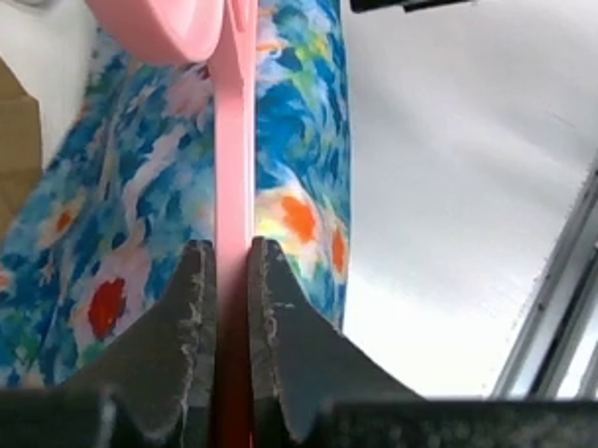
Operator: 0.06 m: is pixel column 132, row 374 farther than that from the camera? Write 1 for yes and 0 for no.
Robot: 1
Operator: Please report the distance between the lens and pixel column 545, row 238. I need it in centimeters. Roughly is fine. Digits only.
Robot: 46
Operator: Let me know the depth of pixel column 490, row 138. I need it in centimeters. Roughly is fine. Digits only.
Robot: 48
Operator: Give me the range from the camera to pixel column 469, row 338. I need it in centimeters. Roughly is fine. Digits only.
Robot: 42
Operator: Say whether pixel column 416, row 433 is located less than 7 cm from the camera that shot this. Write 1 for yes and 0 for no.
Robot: 1
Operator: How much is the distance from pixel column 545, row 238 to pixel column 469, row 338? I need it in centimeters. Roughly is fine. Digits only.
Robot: 8
